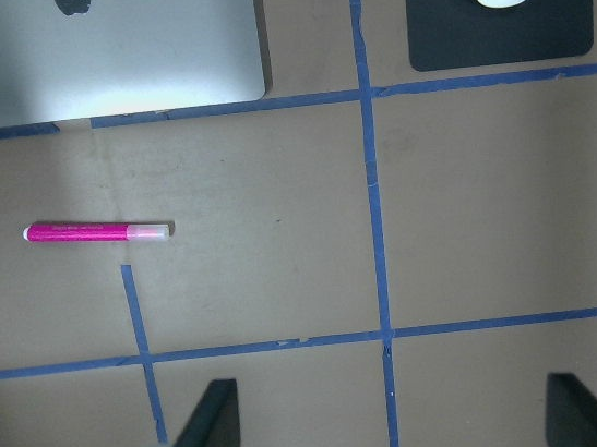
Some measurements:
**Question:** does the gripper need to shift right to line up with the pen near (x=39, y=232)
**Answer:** no

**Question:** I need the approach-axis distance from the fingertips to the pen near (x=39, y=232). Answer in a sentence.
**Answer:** In the pointing direction, the distance still to close between the jaws and the pen near (x=39, y=232) is 314mm.

